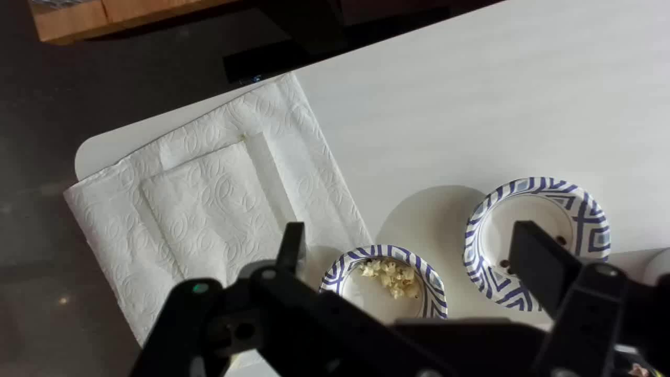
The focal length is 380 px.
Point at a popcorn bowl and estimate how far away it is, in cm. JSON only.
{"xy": [361, 289], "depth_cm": 48.1}
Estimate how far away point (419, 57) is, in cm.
42.6
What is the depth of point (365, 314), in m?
0.091
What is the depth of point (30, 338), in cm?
146.7
